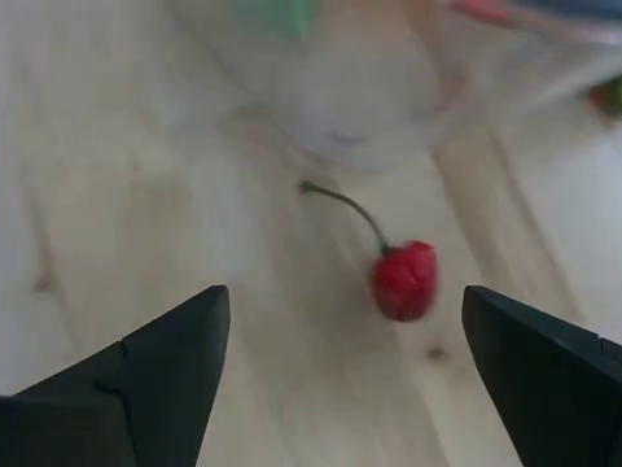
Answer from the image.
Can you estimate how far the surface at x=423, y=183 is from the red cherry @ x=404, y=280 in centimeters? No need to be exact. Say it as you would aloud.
three centimetres
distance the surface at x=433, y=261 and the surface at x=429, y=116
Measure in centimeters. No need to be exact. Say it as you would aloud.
five centimetres
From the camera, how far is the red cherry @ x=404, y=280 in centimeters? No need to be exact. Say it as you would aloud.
twelve centimetres
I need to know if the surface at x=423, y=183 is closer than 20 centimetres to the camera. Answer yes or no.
yes
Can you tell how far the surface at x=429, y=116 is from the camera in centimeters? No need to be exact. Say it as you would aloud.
thirteen centimetres
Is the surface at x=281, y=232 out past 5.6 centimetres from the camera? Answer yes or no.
yes
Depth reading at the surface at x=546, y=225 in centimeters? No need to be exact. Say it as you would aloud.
thirteen centimetres
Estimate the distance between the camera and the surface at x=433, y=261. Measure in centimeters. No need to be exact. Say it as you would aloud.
twelve centimetres
